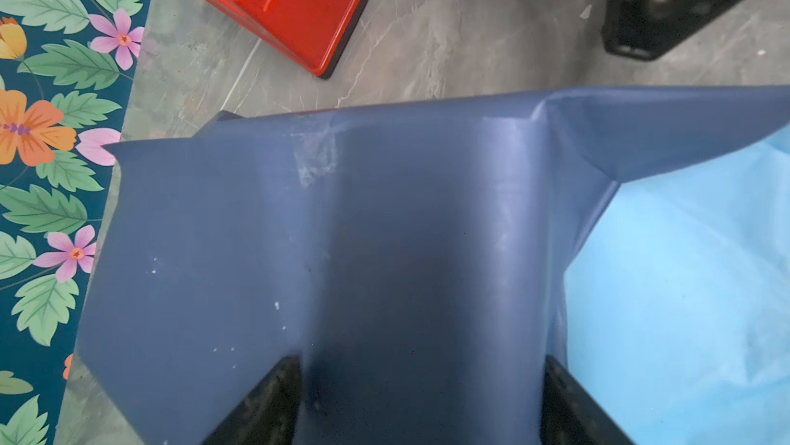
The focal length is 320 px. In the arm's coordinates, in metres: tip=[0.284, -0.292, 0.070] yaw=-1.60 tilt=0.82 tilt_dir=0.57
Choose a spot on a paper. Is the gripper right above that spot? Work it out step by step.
Paper: at (686, 299)
Spot straight below the gripper: (418, 377)
Gap right in the image ≈ 0.073 m
Gap up in the image ≈ 0.019 m
Image right, in the arm's axes = (cos(yaw), sin(yaw)) = (cos(-1.60), sin(-1.60)) = (-0.029, -1.000)
Image up, in the arm's axes = (-sin(yaw), cos(yaw)) = (1.000, -0.029)
Move = gap right * image right + gap up * image up = 0.073 * (-0.029, -1.000) + 0.019 * (1.000, -0.029) = (0.017, -0.074) m
New position = tip + move = (0.284, -0.292) + (0.017, -0.074) = (0.301, -0.366) m
Length of the move = sqrt(0.017^2 + (-0.074)^2) = 0.076 m
Lined up (within 0.02 m)? 0.076 >= 0.02, so no
